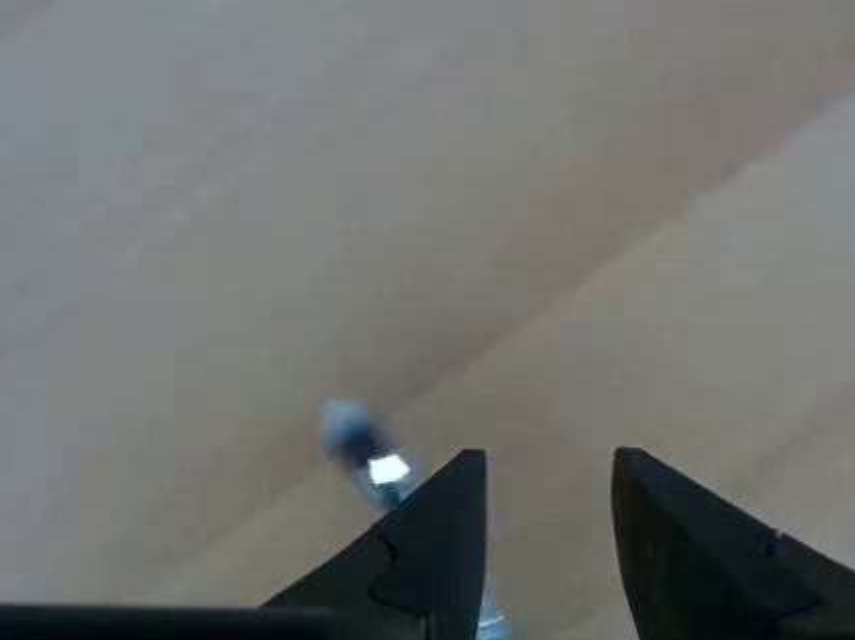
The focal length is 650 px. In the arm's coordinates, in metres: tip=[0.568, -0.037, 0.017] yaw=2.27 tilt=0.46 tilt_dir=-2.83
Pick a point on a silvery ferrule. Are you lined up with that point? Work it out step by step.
Silvery ferrule: at (390, 470)
Where the gripper would land: (516, 472)
Error right in the image ≈ -0.023 m
Error up in the image ≈ 0.001 m
Image right, in the arm's axes = (cos(yaw), sin(yaw)) = (cos(2.27), sin(2.27)) = (-0.644, 0.765)
Image up, in the arm's axes = (-sin(yaw), cos(yaw)) = (-0.765, -0.644)
Move = error right * image right + error up * image up = -0.023 * (-0.644, 0.765) + 0.001 * (-0.765, -0.644) = (0.014, -0.018) m
Target = tip + move = (0.568, -0.037) + (0.014, -0.018) = (0.582, -0.055) m
Length of the move = sqrt(0.014^2 + (-0.018)^2) = 0.023 m
Lined up (within 0.02 m)? 0.023 >= 0.02, so no
